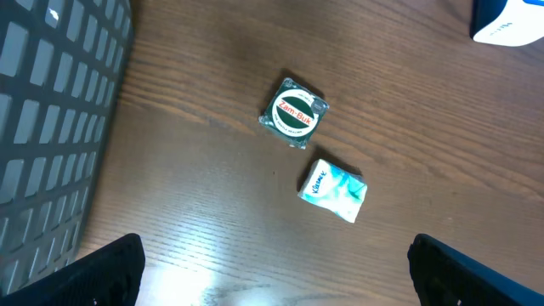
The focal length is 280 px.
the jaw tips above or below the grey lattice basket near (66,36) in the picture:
Below
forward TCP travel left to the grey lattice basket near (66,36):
12.2 centimeters
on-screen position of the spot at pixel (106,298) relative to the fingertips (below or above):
Below
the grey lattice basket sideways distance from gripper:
Left: 13.5 centimeters
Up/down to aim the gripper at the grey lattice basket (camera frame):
Up
